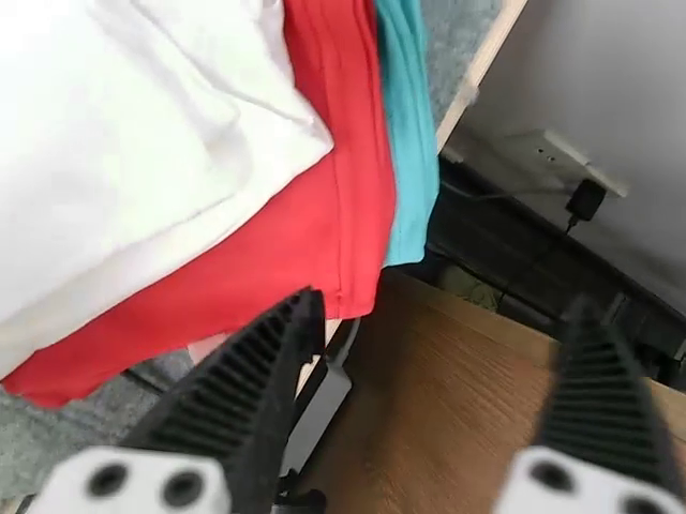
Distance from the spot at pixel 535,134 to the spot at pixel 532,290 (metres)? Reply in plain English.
About 0.496 m, straight-line.
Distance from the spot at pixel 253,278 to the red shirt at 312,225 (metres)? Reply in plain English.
About 0.034 m, straight-line.
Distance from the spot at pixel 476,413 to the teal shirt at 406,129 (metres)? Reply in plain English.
About 0.178 m, straight-line.
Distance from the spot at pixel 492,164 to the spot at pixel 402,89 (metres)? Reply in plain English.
About 0.771 m, straight-line.
